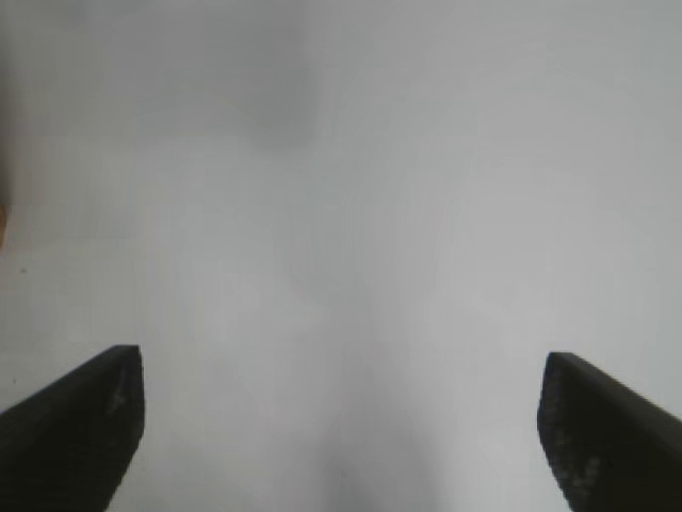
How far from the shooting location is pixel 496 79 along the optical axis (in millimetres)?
279

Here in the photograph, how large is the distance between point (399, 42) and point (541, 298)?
0.519 ft

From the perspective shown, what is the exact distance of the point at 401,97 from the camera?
28.1cm

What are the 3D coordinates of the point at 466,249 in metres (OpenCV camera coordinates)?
(0.067, 0.003, 0.300)

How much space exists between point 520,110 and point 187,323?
0.215 meters

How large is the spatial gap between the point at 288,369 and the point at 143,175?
13.5cm

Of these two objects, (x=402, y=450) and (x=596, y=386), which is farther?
(x=402, y=450)

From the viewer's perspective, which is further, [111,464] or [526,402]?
[526,402]

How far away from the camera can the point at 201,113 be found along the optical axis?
11.20 inches

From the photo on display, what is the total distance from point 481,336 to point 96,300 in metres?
0.218

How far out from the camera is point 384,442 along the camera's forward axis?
1.079 ft

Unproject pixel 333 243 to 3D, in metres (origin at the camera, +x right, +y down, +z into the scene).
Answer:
(-0.006, 0.000, 0.300)

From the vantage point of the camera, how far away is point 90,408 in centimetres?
9.7

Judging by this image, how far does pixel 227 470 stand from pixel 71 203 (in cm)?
18.1

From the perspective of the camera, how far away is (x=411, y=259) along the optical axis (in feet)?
0.987

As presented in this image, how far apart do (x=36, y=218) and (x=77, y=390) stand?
240 mm

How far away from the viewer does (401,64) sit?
278mm

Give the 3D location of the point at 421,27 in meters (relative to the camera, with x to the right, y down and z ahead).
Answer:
(0.038, -0.108, 0.274)

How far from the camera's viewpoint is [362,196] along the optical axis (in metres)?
0.293

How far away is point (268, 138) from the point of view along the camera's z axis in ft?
0.942

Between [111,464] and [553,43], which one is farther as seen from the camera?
[553,43]
